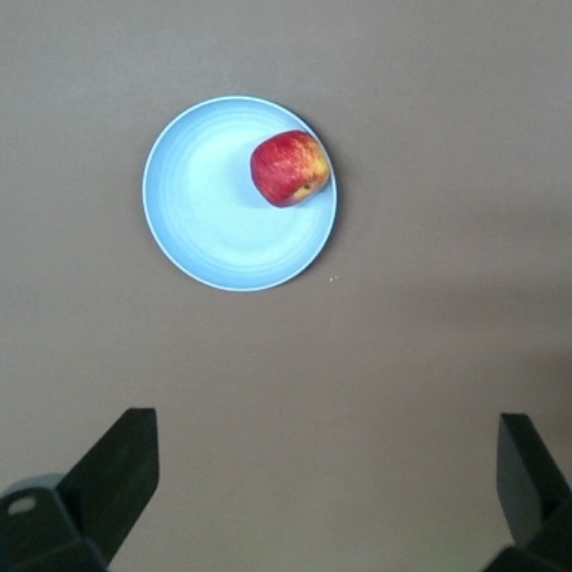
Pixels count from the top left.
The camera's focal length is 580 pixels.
Prompt: How wide does the apple at (289, 163) measure in mm? Return JSON.
Response: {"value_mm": 73}

Prompt: For this image, determine the depth of the apple at (289, 163). Give it in mm. Return JSON.
Response: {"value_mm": 530}

Prompt: Report the depth value at the blue plate at (236, 243). Give it in mm. Return JSON.
Response: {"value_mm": 609}

